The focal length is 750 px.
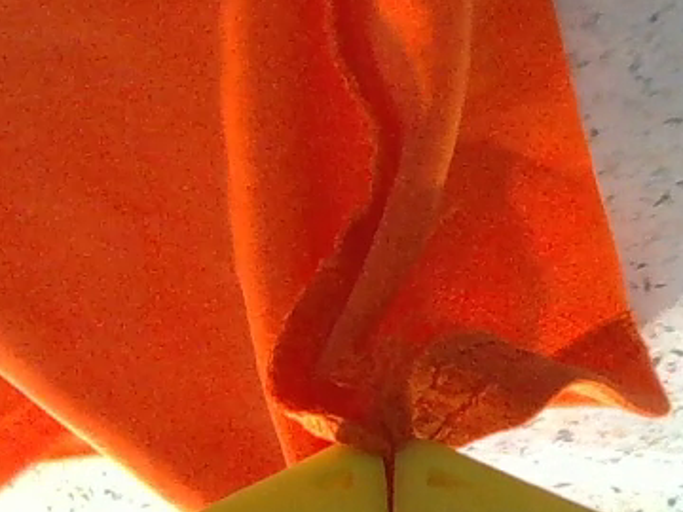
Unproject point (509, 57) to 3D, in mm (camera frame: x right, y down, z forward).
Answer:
(35, -41, 149)

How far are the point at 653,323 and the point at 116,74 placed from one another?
14.0cm

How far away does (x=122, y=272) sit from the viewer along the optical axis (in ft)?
0.636

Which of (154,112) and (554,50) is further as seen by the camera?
(154,112)

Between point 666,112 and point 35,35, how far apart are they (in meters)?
0.155

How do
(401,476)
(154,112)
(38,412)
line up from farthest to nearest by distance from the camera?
(38,412), (154,112), (401,476)

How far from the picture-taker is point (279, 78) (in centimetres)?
16.4

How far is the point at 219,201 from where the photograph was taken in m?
0.183

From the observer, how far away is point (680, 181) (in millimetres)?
144

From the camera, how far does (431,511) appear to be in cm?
7.3

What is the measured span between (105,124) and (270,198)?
0.177 ft

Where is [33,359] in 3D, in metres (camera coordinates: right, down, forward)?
(-0.080, 0.027, 0.199)

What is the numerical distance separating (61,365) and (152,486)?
0.128 feet

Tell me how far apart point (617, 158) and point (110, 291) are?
0.420 ft

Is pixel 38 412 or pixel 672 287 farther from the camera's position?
pixel 38 412

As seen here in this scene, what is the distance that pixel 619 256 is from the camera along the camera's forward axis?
152mm

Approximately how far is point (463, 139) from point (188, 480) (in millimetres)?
109

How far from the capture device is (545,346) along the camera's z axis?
155mm

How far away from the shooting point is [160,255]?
0.624ft

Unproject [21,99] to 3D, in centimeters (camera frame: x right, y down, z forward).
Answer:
(-8.4, -4.1, 19.7)

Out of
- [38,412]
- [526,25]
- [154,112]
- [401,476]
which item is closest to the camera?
[401,476]

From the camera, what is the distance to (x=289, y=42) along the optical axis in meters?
0.163

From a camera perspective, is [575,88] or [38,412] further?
[38,412]
